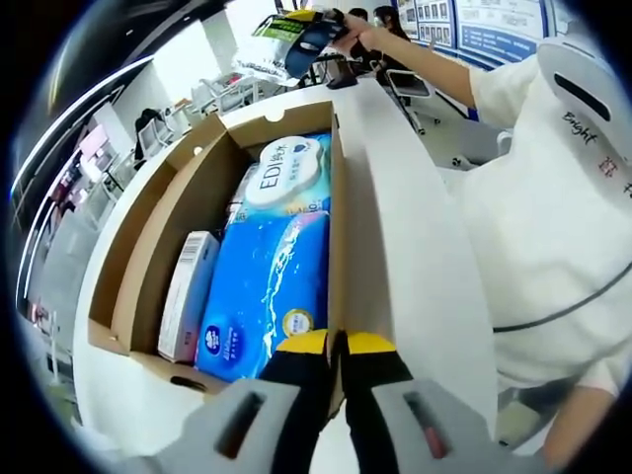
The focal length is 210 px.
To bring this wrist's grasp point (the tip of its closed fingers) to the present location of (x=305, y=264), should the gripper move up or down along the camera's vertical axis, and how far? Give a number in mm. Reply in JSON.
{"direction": "up", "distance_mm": 35}

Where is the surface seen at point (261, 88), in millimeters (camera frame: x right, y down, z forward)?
(-812, -1813, 1882)

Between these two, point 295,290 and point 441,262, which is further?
point 441,262

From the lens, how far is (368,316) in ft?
0.551

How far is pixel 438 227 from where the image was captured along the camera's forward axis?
7.87 inches

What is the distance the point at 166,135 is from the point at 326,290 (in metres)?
3.877

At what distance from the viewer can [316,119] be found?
23.5 centimetres

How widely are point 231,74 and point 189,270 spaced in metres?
3.943

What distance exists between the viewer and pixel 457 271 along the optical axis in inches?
6.70

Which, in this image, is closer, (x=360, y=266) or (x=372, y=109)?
(x=360, y=266)

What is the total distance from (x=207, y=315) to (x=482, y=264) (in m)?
0.249

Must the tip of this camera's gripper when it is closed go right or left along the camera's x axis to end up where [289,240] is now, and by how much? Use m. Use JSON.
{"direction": "left", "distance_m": 0.027}

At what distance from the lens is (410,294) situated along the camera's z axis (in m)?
0.170

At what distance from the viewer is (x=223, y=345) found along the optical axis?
116mm

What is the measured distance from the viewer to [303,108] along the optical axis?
8.77 inches

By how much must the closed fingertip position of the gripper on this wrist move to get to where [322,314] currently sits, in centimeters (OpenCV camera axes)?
(-0.2, -0.4, 0.2)

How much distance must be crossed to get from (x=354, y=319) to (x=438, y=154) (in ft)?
5.184

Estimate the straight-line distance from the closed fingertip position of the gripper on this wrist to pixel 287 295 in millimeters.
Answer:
29

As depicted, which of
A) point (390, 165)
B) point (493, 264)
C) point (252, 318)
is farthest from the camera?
point (390, 165)

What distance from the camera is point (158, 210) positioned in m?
0.219

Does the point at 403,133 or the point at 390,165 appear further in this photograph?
the point at 403,133

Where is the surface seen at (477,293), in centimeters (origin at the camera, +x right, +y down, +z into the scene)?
(13.7, 4.9, 15.4)

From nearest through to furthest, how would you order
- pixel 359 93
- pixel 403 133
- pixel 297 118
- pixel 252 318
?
pixel 252 318, pixel 297 118, pixel 403 133, pixel 359 93

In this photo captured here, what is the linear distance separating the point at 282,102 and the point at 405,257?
610 mm

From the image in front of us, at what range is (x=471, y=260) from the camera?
6.78 inches

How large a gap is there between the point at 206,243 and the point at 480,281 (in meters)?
0.258

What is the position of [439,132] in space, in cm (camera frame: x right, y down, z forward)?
(97.9, -96.3, 148.0)
